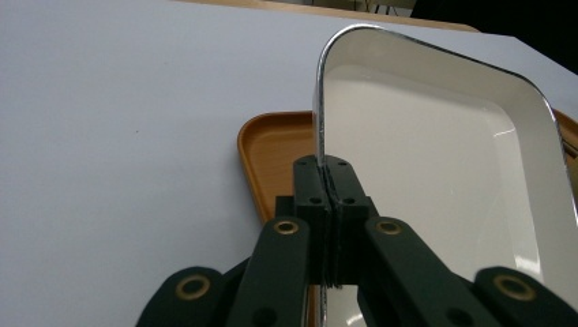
depth of the dish at column 436, row 170: 7.3 in
measured distance the dish at column 436, row 170 to the spot at column 466, row 119: 2.2 in
depth at the spot at column 97, row 168: 6.5 in
Euclidean the spot at column 56, row 165–the spot at column 393, row 180: 7.5 in
Euclidean distance the spot at column 97, row 168 to the spot at column 59, row 184: 0.8 in
estimated depth of the spot at column 393, row 180: 6.8 in
the spot at column 56, row 165 distance from viewpoint: 6.3 in
